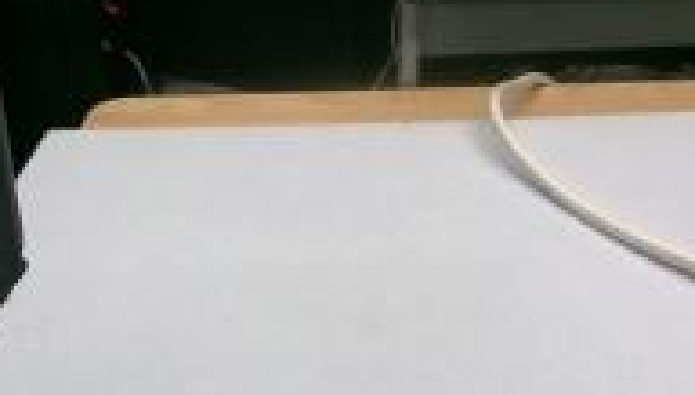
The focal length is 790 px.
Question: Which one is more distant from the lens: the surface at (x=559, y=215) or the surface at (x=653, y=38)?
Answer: surface at (x=653, y=38)

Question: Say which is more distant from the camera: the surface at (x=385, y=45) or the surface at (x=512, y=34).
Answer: surface at (x=385, y=45)

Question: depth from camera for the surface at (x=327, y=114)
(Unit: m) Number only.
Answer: 0.51

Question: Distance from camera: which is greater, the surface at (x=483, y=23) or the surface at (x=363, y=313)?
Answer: surface at (x=483, y=23)

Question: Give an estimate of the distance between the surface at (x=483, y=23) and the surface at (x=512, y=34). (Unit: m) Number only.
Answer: 0.08

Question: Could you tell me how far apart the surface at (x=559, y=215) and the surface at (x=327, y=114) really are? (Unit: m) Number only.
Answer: 0.19

